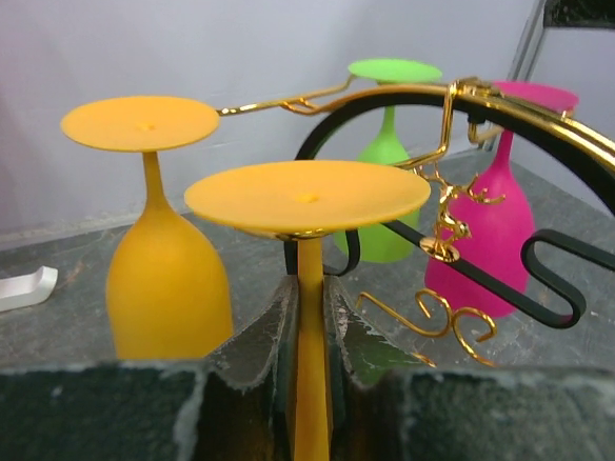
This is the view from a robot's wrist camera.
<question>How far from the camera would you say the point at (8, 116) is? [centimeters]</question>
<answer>44.0cm or so.</answer>
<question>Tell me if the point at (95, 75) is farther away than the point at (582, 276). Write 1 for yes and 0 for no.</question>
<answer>0</answer>
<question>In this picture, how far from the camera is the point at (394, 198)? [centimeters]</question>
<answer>11.9cm from the camera.</answer>
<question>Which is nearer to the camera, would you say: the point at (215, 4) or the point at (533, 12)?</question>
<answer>The point at (215, 4), it seems.</answer>
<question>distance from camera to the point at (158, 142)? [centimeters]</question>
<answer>It's 18.9cm away.</answer>
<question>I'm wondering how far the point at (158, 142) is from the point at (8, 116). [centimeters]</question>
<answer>About 36.2cm, straight-line.</answer>
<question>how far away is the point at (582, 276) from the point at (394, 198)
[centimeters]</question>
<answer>Just about 53.7cm.</answer>
